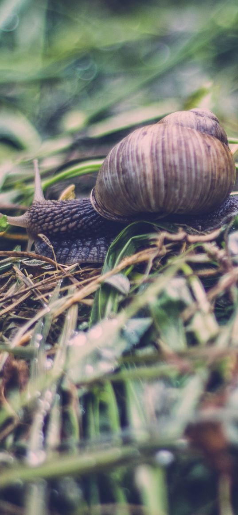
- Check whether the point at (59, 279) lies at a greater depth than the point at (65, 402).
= yes
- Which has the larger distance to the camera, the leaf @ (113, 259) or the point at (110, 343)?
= leaf @ (113, 259)
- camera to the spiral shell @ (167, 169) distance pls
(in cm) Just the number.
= 11.6
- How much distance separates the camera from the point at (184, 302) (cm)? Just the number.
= 9.5
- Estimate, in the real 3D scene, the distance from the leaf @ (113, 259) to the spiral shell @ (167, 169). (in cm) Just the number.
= 2.7
